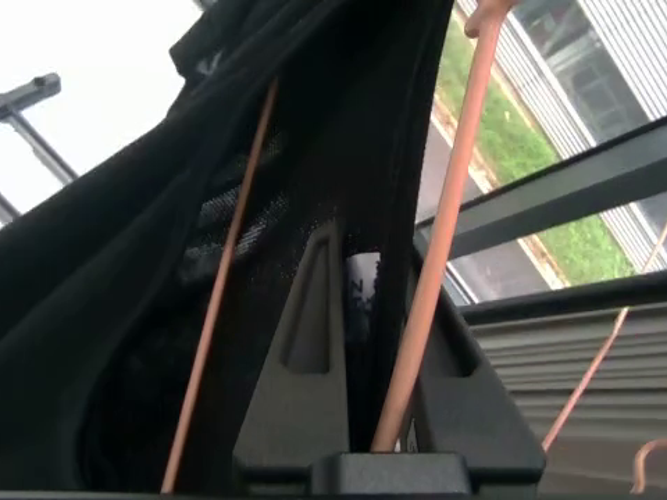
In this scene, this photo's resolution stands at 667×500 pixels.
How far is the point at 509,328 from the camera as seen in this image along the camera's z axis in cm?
130.1

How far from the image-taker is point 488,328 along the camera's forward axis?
1.347 m

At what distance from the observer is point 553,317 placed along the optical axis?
48.14 inches

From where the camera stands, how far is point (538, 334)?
48.69 inches
